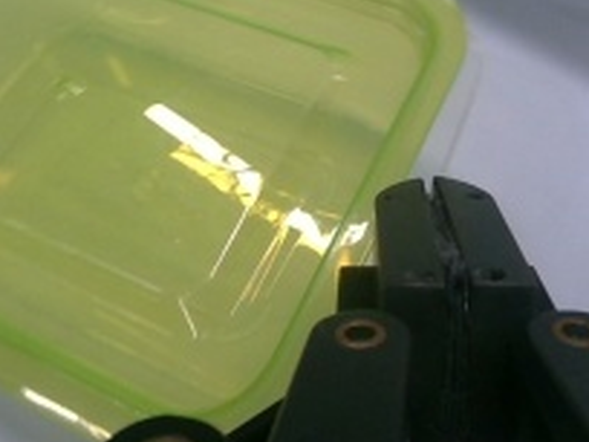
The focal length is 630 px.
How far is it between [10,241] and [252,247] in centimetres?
6.8

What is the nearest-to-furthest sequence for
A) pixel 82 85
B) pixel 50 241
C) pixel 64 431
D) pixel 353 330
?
pixel 353 330, pixel 64 431, pixel 50 241, pixel 82 85

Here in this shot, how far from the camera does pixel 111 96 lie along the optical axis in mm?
198

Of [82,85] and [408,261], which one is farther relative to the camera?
[82,85]

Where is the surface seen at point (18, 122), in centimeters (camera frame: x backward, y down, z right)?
(-20.0, -3.0, -8.2)

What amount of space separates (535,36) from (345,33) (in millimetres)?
59

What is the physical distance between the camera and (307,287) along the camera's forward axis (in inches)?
6.41

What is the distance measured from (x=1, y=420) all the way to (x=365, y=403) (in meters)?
0.132

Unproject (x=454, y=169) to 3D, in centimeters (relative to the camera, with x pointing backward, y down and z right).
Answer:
(-16.9, -1.4, 4.4)

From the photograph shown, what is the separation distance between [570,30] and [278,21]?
3.58 inches

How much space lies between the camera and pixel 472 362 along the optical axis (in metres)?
0.077

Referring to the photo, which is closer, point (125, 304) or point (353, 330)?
point (353, 330)

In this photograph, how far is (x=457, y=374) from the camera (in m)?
0.077

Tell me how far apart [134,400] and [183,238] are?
0.143 feet

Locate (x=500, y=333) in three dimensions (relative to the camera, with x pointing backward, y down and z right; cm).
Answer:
(-7.6, 1.4, 2.6)

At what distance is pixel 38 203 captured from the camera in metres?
0.187

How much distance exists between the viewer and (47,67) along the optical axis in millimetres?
207

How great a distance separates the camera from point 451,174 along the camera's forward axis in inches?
6.60

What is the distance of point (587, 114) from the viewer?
6.61 inches

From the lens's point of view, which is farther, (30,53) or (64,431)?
(30,53)

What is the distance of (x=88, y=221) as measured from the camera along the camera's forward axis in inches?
7.16

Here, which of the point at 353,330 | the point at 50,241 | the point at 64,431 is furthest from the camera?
the point at 50,241
